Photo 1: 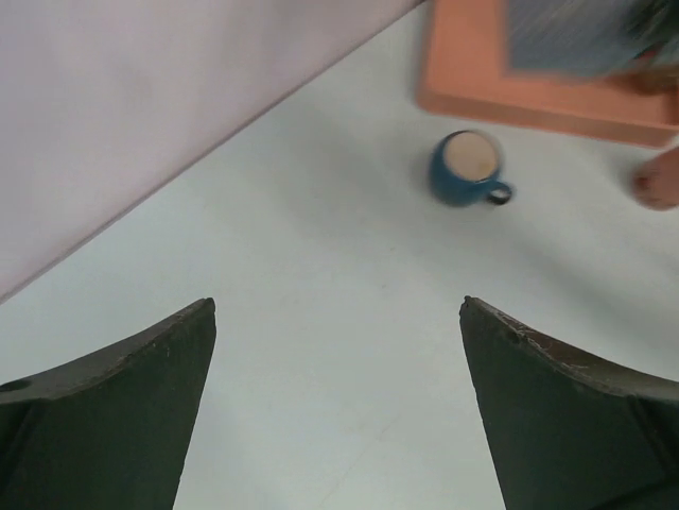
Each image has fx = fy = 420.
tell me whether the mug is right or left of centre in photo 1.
right
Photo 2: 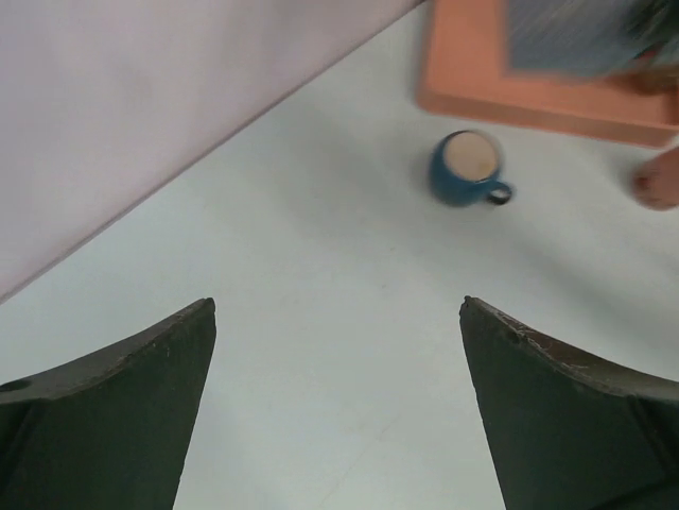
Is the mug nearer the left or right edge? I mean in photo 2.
right
